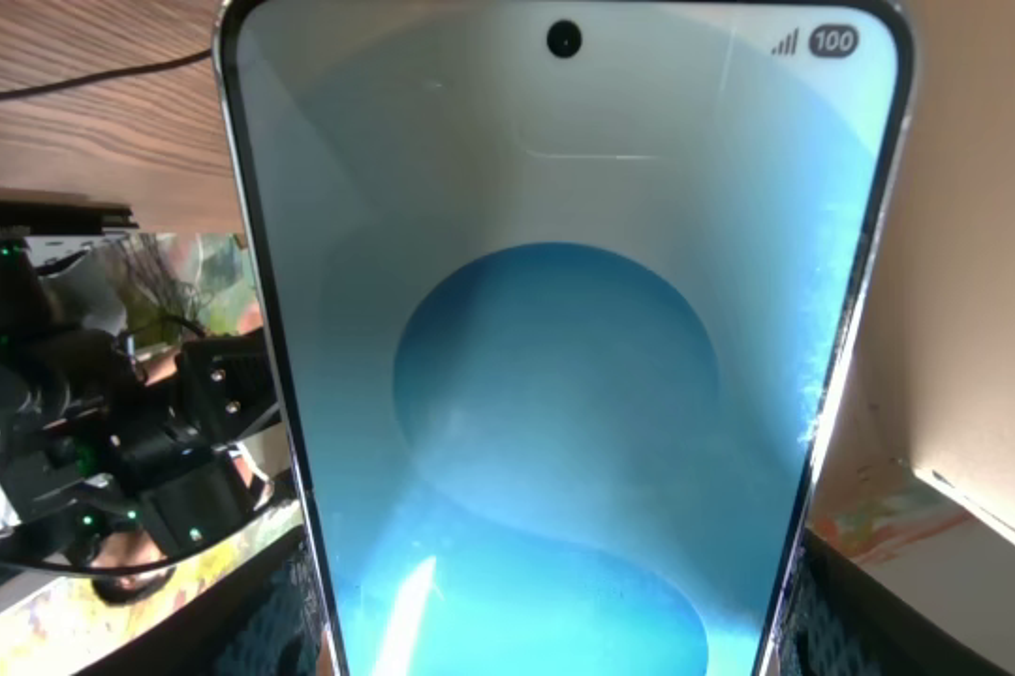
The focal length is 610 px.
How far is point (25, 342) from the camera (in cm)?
40.9
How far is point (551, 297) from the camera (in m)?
0.072
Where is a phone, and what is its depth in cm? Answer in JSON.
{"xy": [562, 184], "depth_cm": 6.6}
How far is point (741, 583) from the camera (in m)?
0.088
